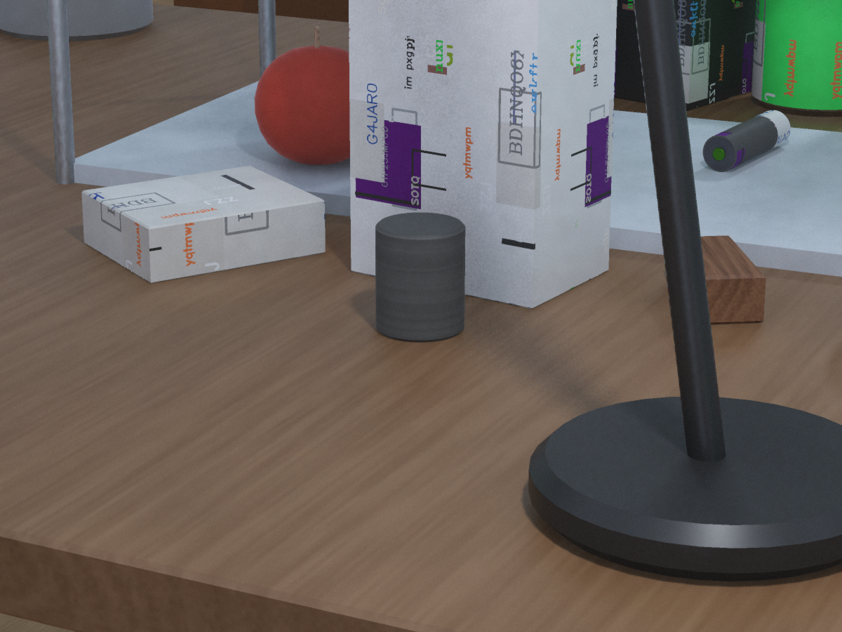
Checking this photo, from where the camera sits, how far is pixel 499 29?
83.4cm

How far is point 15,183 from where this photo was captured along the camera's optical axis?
1046 millimetres

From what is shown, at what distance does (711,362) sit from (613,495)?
0.055 m

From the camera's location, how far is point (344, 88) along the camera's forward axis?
39.89 inches

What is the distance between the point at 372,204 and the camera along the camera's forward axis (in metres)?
0.893

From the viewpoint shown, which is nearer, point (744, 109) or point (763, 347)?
point (763, 347)

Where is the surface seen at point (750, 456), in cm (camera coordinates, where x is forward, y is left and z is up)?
(66.6, -10.4, -4.4)

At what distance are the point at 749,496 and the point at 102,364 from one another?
274mm

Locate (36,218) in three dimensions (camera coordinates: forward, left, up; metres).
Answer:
(0.987, 0.180, 0.045)

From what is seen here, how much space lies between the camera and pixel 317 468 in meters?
0.703

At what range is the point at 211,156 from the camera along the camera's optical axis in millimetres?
1060

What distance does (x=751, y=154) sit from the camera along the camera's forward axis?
104.0cm

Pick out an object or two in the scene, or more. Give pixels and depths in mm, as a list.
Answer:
- battery (746, 140): 1034 mm
- cylinder (419, 277): 813 mm

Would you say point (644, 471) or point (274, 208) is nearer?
point (644, 471)

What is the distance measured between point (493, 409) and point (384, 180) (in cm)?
16.4

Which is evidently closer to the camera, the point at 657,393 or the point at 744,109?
the point at 657,393

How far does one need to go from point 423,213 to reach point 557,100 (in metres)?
0.071

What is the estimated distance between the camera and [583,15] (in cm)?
85.2
